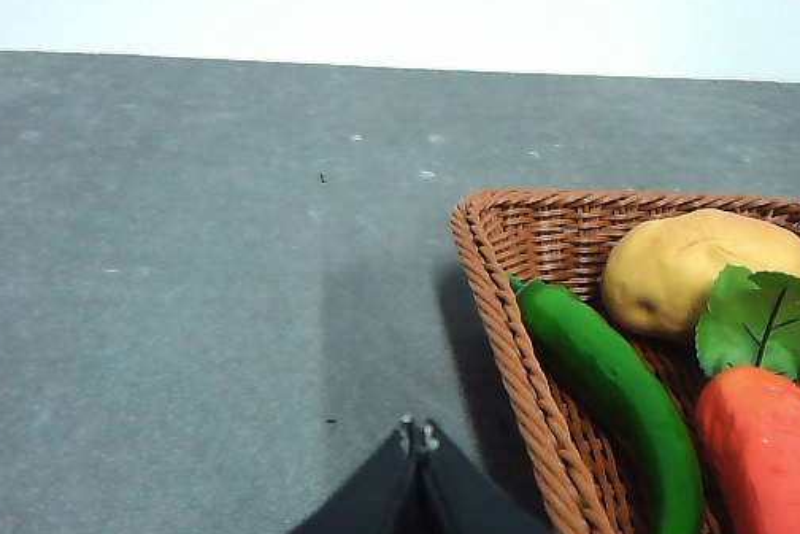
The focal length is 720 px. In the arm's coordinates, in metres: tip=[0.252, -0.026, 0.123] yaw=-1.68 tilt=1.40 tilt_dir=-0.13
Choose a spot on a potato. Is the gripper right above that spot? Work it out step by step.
Potato: pixel (700, 267)
Going straight down, the gripper lands: below the image
Offset right in the image ≈ 0.127 m
Offset up in the image ≈ 0.175 m
Image right, in the arm's axes = (cos(yaw), sin(yaw)) = (cos(-1.68), sin(-1.68)) = (-0.109, -0.994)
Image up, in the arm's axes = (-sin(yaw), cos(yaw)) = (0.994, -0.109)
Move = offset right × image right + offset up × image up = 0.127 × (-0.109, -0.994) + 0.175 × (0.994, -0.109) = (0.160, -0.145) m
New position = tip + move = (0.252, -0.026) + (0.160, -0.145) = (0.412, -0.171) m
Distance to move = √(0.160² + (-0.145)²) = 0.216 m
Lined up (within 0.02 m)? 0.216 ≥ 0.02, so no
